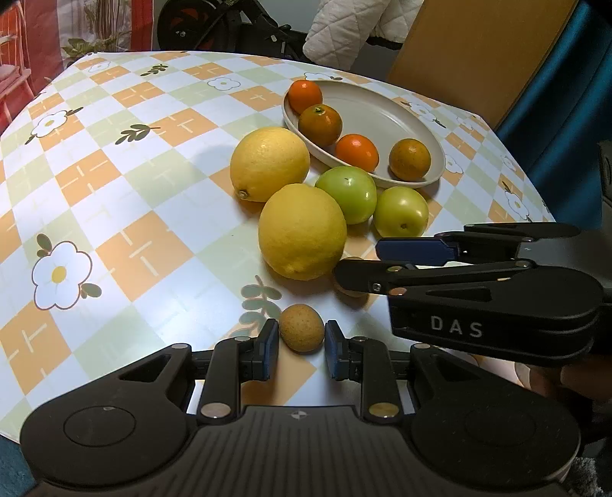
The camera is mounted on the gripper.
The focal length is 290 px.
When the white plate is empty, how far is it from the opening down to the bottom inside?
22 millimeters.
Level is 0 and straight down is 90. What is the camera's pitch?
55 deg.
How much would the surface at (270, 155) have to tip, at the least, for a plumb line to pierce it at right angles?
24 deg.
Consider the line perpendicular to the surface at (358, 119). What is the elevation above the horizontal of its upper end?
87 deg.
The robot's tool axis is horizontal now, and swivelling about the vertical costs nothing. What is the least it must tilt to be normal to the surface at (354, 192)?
59 deg.
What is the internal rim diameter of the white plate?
190 millimeters.
